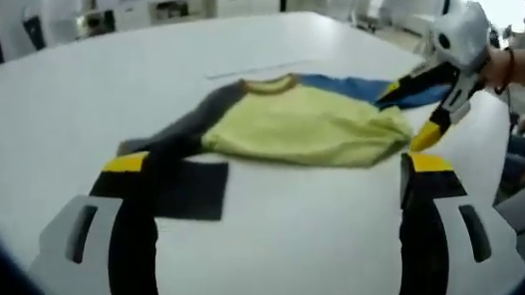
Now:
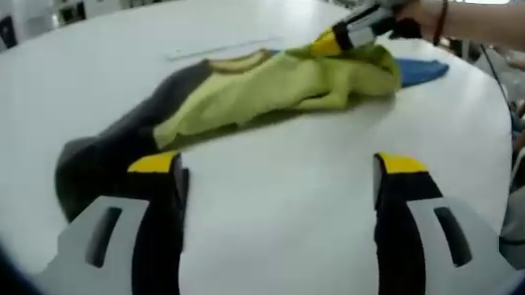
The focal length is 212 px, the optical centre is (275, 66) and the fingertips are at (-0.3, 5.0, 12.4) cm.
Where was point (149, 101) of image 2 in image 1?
[195, 114]
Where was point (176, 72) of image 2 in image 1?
[216, 90]
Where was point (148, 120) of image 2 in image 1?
[196, 129]
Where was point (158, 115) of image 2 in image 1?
[204, 126]
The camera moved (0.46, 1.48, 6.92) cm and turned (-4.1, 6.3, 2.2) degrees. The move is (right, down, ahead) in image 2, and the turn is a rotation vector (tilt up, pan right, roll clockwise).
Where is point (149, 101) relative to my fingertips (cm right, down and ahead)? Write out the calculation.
In image 1: (195, 114)
Lens distortion: too large to triangulate
Depth by eye: about 25.0 cm
Right of the camera: about -17.1 cm
Down from the camera: about 4.7 cm
From the fingertips = (right, down, depth) - fingertips = (-17.1, 4.7, 25.0) - (-0.3, 5.0, 12.4) = (-16.8, -0.3, 12.6) cm
Would closing now pinch that exact spot? no
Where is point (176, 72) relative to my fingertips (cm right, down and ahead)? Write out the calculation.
In image 1: (216, 90)
Lens distortion: too large to triangulate
Depth by eye: about 32.1 cm
Right of the camera: about -16.2 cm
Down from the camera: about 0.9 cm
From the fingertips = (right, down, depth) - fingertips = (-16.2, 0.9, 32.1) - (-0.3, 5.0, 12.4) = (-15.9, -4.1, 19.7) cm
Would closing now pinch that exact spot? no
